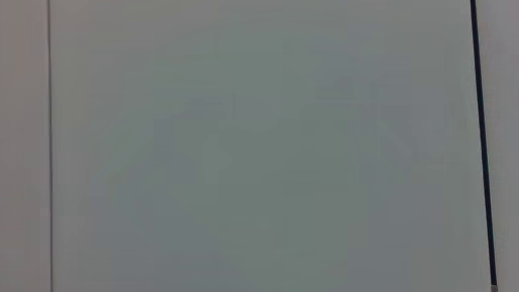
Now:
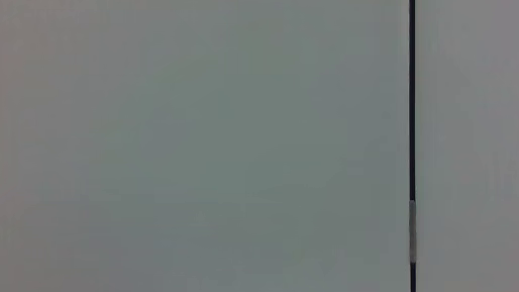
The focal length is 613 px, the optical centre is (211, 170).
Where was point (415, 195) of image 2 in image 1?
[496, 280]
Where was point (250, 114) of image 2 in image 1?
[326, 200]
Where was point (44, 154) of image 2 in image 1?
[131, 239]
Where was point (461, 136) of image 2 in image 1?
out of view
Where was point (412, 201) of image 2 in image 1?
[494, 286]
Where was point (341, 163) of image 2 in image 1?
[418, 245]
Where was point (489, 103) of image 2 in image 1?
out of view
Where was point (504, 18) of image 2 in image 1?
out of view
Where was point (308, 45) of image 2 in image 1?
[379, 135]
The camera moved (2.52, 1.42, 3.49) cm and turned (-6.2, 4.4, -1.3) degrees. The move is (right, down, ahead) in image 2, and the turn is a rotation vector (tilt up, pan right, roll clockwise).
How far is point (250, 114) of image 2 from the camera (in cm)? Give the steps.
Same point in image 1: (326, 200)
Lens distortion: small
Without the rotation = (326, 200) rotated by (6.2, -4.4, 1.3) degrees = (278, 136)
Shift in x = 278 - 250 = 28 px
Pixels from centre = 278 - 211 = 67 px
Depth = (focal length * move right - pixels from centre * move ahead) / shift = (613 * 2.52 - 67 * 3.49) / 28 = (1544.76 - 233.83) / 28 = 1310.93 / 28 = 46.8 cm
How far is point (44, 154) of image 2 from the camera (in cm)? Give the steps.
Same point in image 1: (131, 239)
Lens distortion: small
Without the rotation = (131, 239) rotated by (6.2, -4.4, 1.3) degrees = (82, 170)
Shift in x = 82 - 44 = 38 px
Pixels from centre = 82 - 211 = -129 px
Depth = (focal length * move right - pixels from centre * move ahead) / shift = (613 * 2.52 - (-129) * 3.49) / 38 = (1544.76 - (-450.21)) / 38 = 1994.97 / 38 = 52.5 cm
